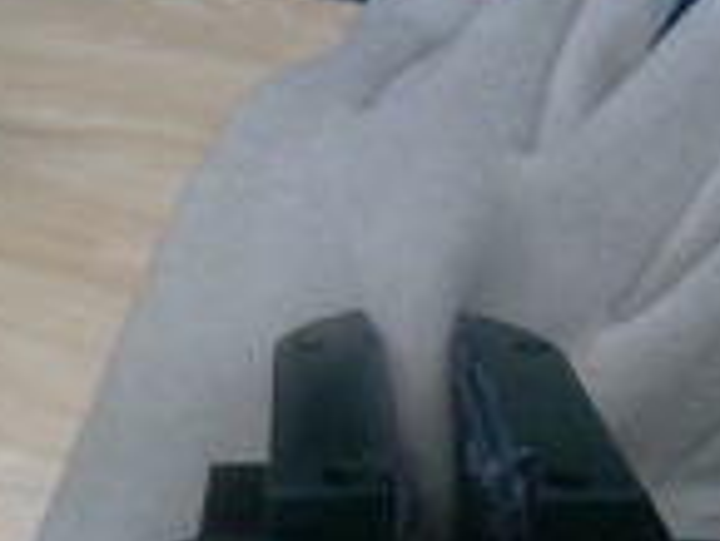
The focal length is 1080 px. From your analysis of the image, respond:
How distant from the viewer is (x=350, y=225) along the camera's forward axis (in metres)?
0.106

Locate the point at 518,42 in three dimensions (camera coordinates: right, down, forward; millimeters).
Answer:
(17, -24, 120)

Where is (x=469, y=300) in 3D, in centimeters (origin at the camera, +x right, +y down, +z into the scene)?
(1.0, 0.3, 10.3)

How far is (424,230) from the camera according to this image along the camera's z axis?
0.342ft

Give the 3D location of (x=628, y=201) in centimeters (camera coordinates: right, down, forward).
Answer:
(2.8, -0.7, 11.6)

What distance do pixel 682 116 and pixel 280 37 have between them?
1.276ft

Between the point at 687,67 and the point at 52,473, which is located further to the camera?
the point at 52,473

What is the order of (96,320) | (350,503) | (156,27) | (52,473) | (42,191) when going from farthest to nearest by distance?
(156,27) > (42,191) > (96,320) > (52,473) > (350,503)

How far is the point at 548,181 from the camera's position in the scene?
0.112m

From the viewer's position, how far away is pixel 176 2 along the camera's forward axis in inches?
20.45

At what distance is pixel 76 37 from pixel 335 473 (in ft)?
1.502

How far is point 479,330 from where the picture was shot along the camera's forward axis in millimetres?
98

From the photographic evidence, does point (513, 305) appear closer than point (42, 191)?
Yes

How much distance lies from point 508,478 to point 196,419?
3.8cm

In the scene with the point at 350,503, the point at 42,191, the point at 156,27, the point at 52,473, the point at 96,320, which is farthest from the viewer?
the point at 156,27

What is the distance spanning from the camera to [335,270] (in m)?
0.104

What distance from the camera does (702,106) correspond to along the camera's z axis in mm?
120

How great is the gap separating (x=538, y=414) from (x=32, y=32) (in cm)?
46.9

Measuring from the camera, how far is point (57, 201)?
408 mm

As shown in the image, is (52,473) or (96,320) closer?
(52,473)

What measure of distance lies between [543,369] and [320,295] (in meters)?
0.025

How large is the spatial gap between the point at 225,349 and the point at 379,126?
0.094 ft

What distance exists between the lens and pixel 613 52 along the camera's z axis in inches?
4.91
